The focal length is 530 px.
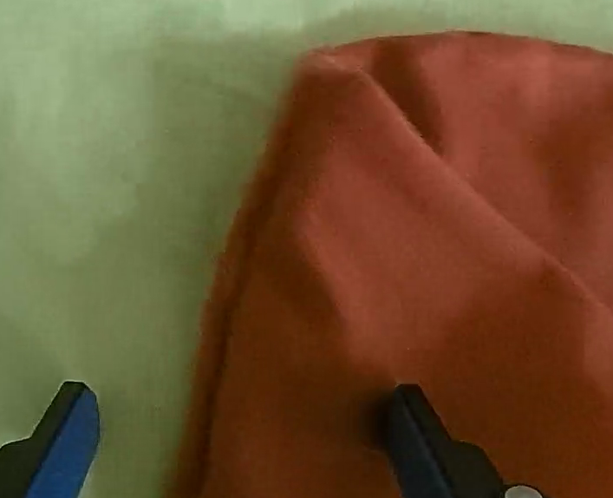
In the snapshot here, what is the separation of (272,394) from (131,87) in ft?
0.333

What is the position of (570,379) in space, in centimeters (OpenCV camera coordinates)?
(6.8, 3.3, 12.2)

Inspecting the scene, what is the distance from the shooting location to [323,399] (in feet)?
0.383

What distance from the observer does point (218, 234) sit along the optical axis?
138mm

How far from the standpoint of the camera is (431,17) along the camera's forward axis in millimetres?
179

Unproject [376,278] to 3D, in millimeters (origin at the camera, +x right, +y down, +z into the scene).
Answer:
(17, 7, 126)

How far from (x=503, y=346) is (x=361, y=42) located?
95mm

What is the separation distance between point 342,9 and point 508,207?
90 millimetres

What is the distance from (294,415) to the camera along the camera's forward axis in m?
0.116

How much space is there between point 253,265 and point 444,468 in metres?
0.065

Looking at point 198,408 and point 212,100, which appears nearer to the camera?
point 198,408

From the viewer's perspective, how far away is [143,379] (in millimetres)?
122

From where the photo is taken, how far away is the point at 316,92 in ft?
0.464

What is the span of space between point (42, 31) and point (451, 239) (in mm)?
146

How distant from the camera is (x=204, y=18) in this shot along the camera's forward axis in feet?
0.544

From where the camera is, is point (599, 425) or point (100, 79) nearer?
point (599, 425)

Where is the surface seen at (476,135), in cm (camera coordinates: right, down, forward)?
(5.0, -3.3, 14.9)

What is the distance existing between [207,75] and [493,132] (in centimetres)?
8.9

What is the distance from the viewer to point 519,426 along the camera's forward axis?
11.9cm

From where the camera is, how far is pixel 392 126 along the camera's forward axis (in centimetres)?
13.6
